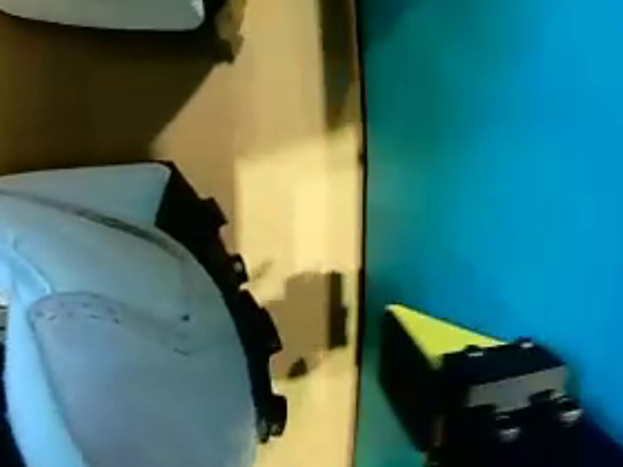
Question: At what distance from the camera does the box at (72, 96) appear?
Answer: 13.6 centimetres.

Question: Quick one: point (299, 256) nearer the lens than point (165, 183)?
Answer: No.

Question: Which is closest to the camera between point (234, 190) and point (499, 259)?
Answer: Point (499, 259).

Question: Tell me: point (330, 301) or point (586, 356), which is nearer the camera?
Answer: Point (586, 356).

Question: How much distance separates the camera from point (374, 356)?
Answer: 16.7 centimetres.

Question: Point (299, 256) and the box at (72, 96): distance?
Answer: 9.5 centimetres.

